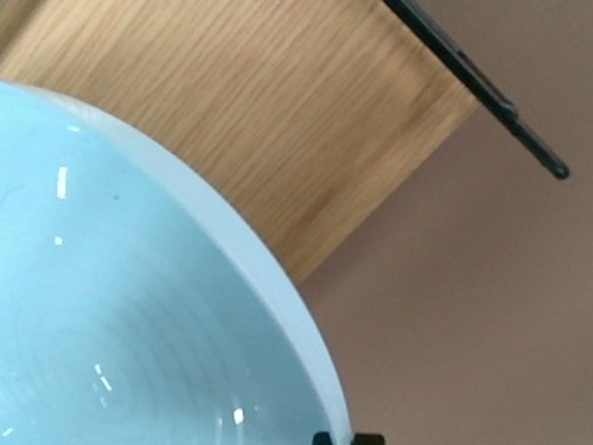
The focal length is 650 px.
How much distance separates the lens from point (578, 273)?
484 millimetres

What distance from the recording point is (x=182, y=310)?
173 millimetres

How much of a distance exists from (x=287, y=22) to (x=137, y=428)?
147 mm

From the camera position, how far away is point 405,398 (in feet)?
1.772

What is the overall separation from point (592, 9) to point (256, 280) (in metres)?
0.350

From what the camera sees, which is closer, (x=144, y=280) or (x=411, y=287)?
(x=144, y=280)

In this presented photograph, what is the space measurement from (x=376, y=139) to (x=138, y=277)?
123mm

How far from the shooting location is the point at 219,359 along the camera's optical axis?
17.4 cm

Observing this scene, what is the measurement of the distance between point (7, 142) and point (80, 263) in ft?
0.116

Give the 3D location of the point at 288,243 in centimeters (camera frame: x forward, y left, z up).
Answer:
(28.3, 0.2, -0.9)

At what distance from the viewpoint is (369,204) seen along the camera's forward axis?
10.78 inches

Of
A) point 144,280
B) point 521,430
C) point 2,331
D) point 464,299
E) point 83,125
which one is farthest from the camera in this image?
point 521,430

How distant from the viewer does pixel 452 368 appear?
52.6 cm

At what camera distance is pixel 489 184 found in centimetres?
44.9

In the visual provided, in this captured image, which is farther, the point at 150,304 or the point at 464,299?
the point at 464,299

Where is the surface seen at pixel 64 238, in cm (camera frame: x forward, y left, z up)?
(17.8, 5.9, -0.4)

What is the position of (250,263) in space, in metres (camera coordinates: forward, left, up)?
(0.143, 0.009, -0.009)

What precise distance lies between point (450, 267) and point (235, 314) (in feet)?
1.132

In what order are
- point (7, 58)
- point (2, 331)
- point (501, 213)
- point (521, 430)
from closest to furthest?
point (2, 331), point (7, 58), point (501, 213), point (521, 430)

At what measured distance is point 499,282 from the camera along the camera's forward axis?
0.487 meters

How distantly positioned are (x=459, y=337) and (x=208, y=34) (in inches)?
13.83

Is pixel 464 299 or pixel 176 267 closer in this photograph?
pixel 176 267

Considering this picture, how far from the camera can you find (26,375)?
209 mm
